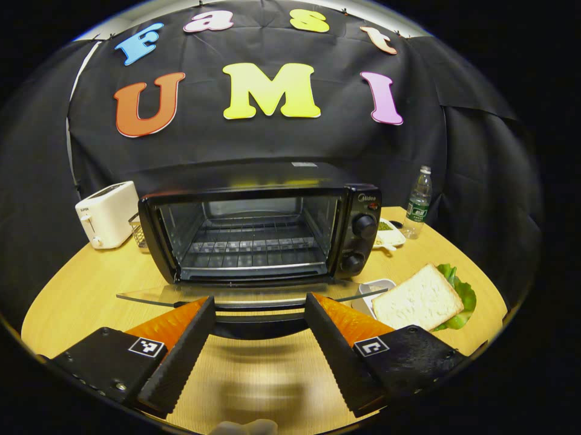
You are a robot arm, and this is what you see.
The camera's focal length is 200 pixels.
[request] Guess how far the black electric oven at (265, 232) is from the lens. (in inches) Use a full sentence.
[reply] The distance from the camera to the black electric oven at (265, 232) is 16.8 in.
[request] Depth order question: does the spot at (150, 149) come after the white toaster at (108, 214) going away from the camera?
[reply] yep
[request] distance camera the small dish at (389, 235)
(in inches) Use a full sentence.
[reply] The small dish at (389, 235) is at a depth of 17.9 in.
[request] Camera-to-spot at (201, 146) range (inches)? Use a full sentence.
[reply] The distance between the lens and the spot at (201, 146) is 22.4 in.
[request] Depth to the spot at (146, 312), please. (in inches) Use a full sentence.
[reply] The picture puts the spot at (146, 312) at a depth of 8.8 in.
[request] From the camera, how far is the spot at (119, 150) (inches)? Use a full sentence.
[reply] In this image, the depth of the spot at (119, 150) is roughly 18.8 in.
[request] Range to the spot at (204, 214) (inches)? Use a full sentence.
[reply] The distance between the lens and the spot at (204, 214) is 17.5 in.
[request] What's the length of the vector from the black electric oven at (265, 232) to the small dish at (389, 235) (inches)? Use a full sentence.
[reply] The straight-line distance between the black electric oven at (265, 232) and the small dish at (389, 235) is 12.5 in.
